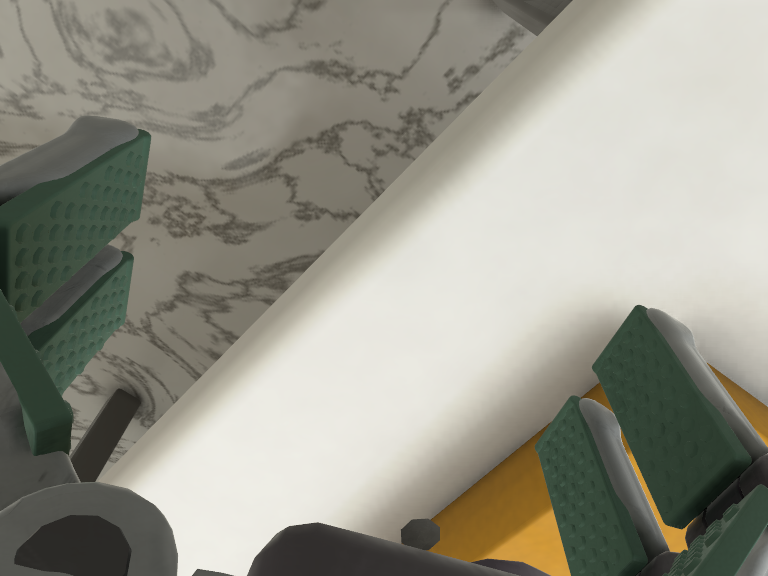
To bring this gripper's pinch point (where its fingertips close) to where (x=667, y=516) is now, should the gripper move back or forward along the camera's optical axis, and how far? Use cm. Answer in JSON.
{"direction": "back", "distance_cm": 3.3}

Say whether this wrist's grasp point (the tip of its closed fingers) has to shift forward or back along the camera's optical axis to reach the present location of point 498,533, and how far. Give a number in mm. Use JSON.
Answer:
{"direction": "forward", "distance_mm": 109}

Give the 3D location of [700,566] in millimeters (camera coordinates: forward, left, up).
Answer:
(69, -39, -34)

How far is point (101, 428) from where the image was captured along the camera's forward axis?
1126 mm

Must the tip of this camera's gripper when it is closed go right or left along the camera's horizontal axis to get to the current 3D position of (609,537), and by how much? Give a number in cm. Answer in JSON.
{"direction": "right", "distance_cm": 4.9}

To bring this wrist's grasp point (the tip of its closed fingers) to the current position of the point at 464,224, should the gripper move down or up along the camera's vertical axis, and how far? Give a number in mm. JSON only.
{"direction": "up", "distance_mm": 29}

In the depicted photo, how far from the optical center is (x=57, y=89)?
2.944 ft

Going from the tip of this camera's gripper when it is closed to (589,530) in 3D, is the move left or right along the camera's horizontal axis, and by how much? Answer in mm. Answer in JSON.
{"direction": "right", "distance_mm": 47}

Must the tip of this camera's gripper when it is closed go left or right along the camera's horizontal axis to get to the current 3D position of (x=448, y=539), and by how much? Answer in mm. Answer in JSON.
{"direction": "right", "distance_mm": 34}

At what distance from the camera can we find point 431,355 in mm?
239

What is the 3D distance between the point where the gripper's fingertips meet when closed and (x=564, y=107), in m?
0.102

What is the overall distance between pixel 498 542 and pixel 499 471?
0.111 ft

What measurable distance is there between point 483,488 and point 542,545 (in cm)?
3.9

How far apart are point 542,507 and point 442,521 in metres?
0.069

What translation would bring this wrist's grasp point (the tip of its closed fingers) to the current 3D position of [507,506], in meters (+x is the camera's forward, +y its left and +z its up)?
(0.113, -0.057, -0.091)

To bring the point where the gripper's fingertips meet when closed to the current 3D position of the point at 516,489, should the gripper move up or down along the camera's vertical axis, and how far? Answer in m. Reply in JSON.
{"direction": "down", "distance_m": 0.083}

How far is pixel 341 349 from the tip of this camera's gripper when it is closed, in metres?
0.107

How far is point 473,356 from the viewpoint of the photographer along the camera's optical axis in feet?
0.783

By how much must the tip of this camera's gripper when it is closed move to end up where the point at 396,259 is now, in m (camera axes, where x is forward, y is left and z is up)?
(0.080, -0.008, 0.017)

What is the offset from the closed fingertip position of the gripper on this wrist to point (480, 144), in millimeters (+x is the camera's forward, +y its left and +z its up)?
(60, -36, 56)
